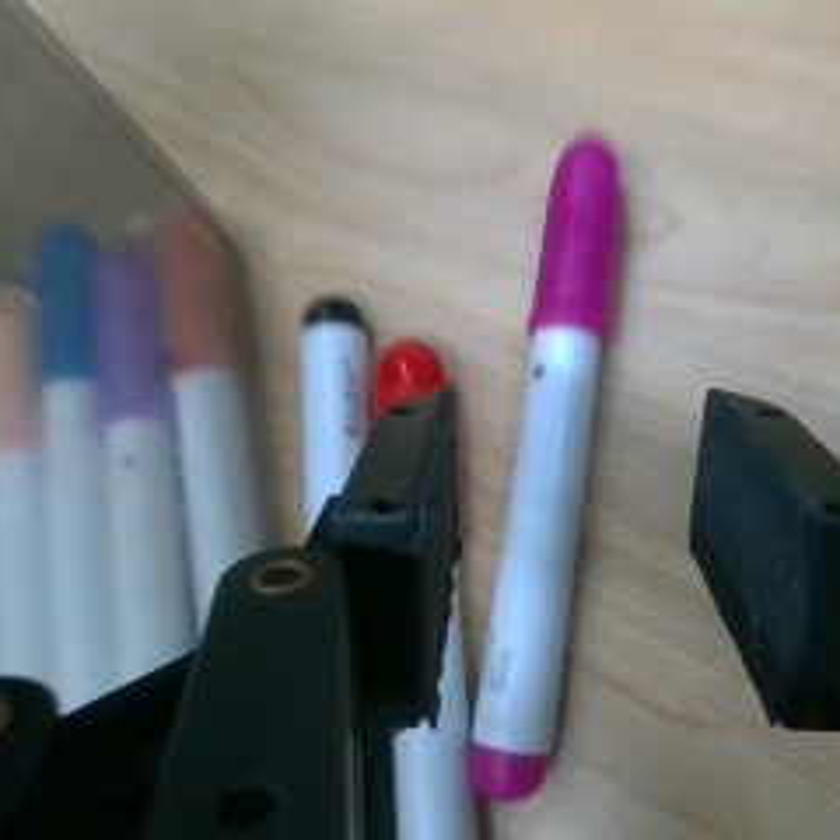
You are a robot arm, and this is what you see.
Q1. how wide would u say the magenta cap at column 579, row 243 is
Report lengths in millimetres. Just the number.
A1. 16

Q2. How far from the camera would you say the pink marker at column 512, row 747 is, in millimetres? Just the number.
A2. 138

